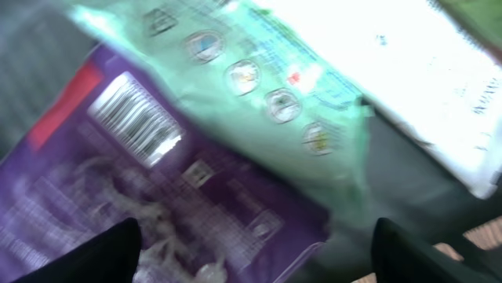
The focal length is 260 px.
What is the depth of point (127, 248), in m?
0.09
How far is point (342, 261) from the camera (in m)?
0.16
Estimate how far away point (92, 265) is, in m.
0.07
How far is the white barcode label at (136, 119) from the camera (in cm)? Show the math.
Physical span ≈ 2.4 cm
Endpoints: (118, 140), (155, 100)
Apparent span = sqrt((155 - 118)^2 + (140 - 100)^2) = 54 px
Depth = focal length * physical span / apparent span = 260 * 2.4 / 54 = 11.6 cm
